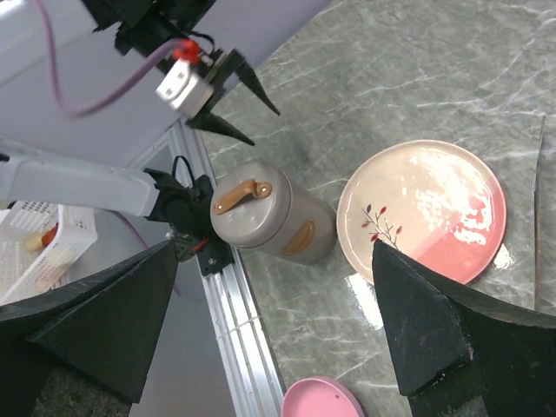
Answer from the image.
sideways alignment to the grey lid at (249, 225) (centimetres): left 3.5
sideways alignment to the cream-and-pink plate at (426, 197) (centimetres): right 18.9
